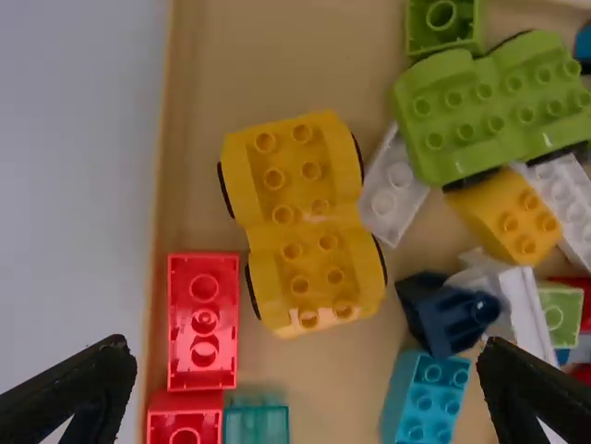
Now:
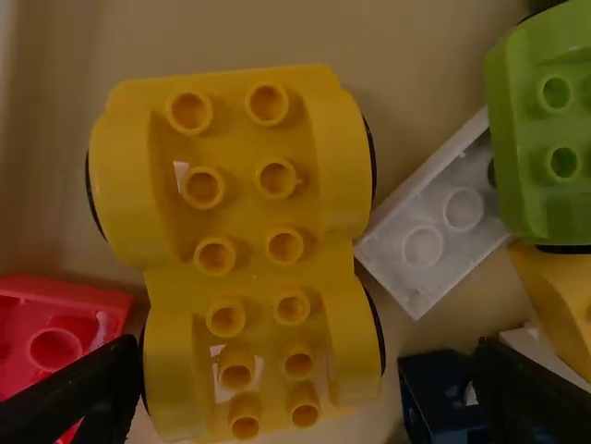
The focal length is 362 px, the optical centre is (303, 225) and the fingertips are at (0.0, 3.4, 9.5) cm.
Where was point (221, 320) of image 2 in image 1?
[289, 252]
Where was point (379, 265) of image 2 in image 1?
[362, 217]
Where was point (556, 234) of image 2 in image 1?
[443, 177]
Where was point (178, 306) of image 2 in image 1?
[265, 246]
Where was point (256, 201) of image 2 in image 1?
[301, 183]
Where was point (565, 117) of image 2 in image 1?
[431, 118]
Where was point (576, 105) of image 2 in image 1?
[435, 111]
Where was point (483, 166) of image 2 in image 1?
[404, 150]
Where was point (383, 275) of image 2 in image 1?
[368, 222]
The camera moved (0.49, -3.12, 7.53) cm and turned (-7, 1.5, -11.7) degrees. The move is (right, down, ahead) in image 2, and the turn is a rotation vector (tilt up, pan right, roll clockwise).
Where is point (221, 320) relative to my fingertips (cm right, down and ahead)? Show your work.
Match in image 1: (289, 252)
Lens distortion: small
Corrected for the turn = (289, 252) rotated by (7, -1.5, 11.7) degrees = (279, 204)
Disparity in y = 204 - 320 = -116 px
Pixels from centre = 204 - 225 = -21 px
Depth = (focal length · move down - pixels from centre · move ahead) / disparity = (362 · (-3.12) - (-21) · 7.53) / (-116) = (-1129.44 - (-158.13)) / (-116) = -971.31 / (-116) = 8.4 cm
Right of the camera = (x - centre x) · depth / focal length = (221 - 303) · 8.4 / 362 = -1.9 cm
Down from the camera = (y - centre y) · depth / focal length = (320 - 225) · 8.4 / 362 = 2.2 cm
From the fingertips = (right, down, depth) - fingertips = (-1.9, 2.2, 8.4) - (0.0, 3.4, 9.5) = (-1.9, -1.2, -1.1) cm
Between the fingers? maybe
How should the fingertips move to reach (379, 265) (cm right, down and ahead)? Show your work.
Match in image 1: (362, 217)
Lens distortion: small
Corrected for the turn = (362, 217) rotated by (7, -1.5, 11.7) degrees = (358, 184)
Disparity in y = 184 - 265 = -81 px
Pixels from centre = 184 - 225 = -41 px
Depth = (focal length · move down - pixels from centre · move ahead) / disparity = (362 · (-3.12) - (-41) · 7.53) / (-81) = (-1129.44 - (-308.73)) / (-81) = -820.71 / (-81) = 10.1 cm
Right of the camera = (x - centre x) · depth / focal length = (379 - 303) · 10.1 / 362 = 2.1 cm
Down from the camera = (y - centre y) · depth / focal length = (265 - 225) · 10.1 / 362 = 1.1 cm
From the fingertips = (right, down, depth) - fingertips = (2.1, 1.1, 10.1) - (0.0, 3.4, 9.5) = (2.1, -2.3, 0.6) cm
Between the fingers? no
